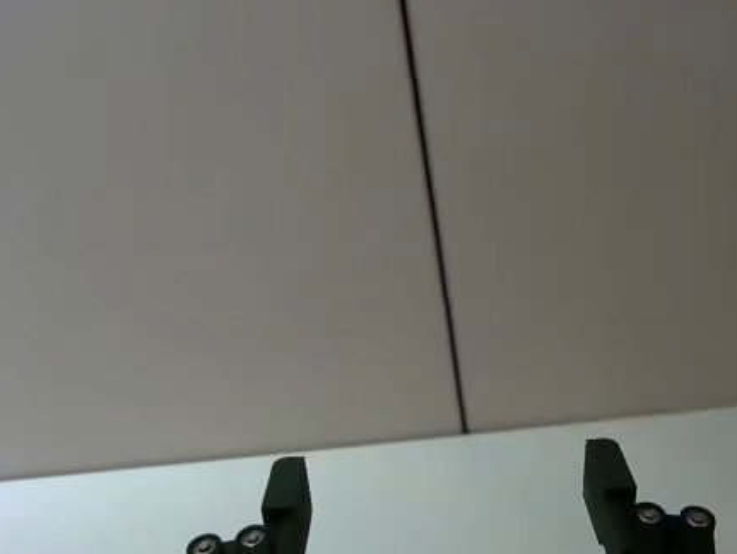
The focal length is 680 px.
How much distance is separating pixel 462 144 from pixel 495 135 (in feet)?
0.068

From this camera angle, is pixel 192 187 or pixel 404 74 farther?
pixel 192 187

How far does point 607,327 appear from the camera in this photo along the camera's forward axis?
0.472m

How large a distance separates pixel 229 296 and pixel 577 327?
250 mm

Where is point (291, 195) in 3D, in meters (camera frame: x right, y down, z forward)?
(-0.049, -0.053, 0.446)

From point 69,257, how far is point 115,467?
204mm

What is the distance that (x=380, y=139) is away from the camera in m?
0.419

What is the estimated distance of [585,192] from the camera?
1.377 ft

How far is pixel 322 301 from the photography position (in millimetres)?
487

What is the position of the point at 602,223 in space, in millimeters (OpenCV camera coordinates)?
(154, -35, 429)

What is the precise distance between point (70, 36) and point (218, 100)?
9.0 centimetres

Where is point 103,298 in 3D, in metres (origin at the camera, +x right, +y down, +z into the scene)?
(-0.190, 0.015, 0.504)

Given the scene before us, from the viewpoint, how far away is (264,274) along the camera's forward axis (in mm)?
479

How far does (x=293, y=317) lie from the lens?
1.630ft

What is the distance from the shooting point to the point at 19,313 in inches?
20.44

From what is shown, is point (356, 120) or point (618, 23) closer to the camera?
point (618, 23)

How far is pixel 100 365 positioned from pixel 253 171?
213 mm

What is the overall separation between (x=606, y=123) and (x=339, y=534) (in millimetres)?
326

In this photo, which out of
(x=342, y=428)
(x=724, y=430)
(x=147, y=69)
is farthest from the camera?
(x=342, y=428)

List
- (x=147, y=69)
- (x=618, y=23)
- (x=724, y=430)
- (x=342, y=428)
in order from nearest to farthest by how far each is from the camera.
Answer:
1. (x=618, y=23)
2. (x=147, y=69)
3. (x=724, y=430)
4. (x=342, y=428)

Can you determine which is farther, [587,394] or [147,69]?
[587,394]

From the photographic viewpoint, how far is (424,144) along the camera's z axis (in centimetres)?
41.8

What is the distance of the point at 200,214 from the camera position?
0.460 m
